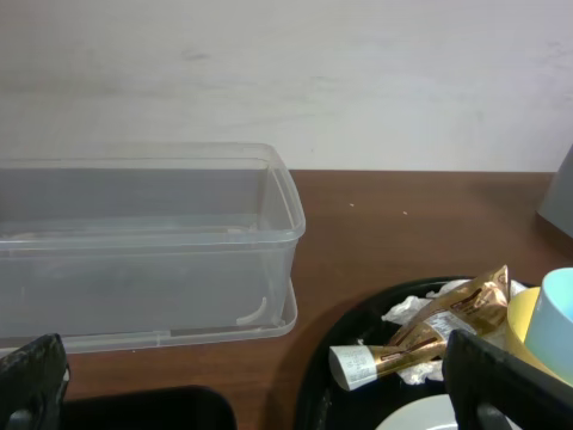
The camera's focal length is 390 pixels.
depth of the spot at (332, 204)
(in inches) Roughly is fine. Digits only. 21
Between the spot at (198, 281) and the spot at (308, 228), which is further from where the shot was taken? spot at (308, 228)
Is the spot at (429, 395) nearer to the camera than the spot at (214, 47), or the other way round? spot at (429, 395)
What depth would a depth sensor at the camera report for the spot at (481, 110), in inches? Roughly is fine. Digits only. 25
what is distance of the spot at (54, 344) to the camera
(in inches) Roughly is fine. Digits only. 3
